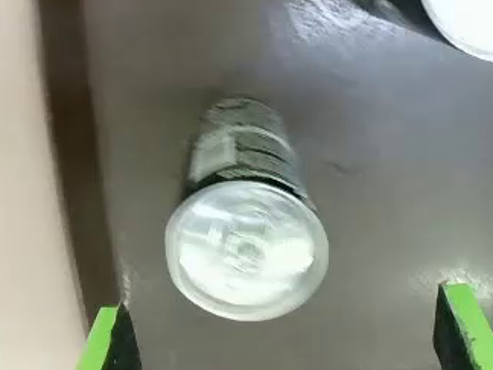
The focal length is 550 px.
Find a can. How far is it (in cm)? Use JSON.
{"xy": [247, 244], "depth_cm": 17.9}
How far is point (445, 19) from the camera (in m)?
0.156
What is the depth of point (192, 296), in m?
0.185
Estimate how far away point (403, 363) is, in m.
0.359
